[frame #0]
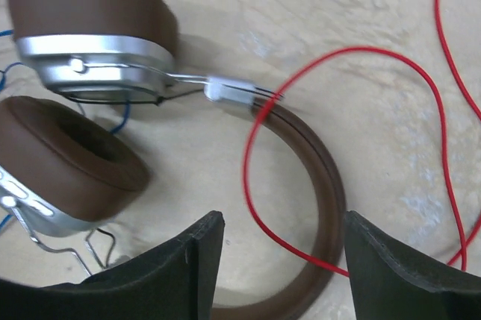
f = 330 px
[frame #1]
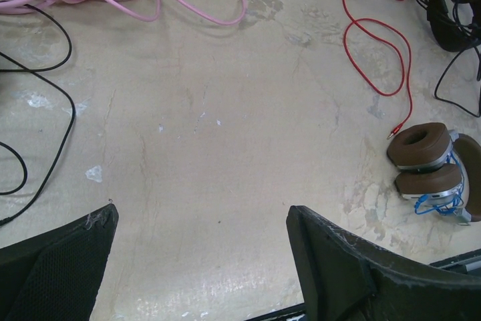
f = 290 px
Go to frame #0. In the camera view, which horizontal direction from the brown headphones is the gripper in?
right

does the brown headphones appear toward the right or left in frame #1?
right

